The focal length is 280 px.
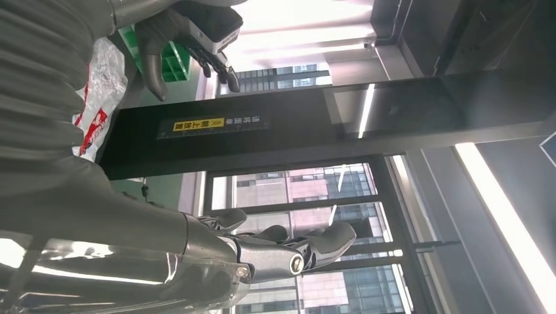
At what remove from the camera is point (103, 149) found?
491 millimetres

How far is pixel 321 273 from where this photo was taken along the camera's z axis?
258.2cm
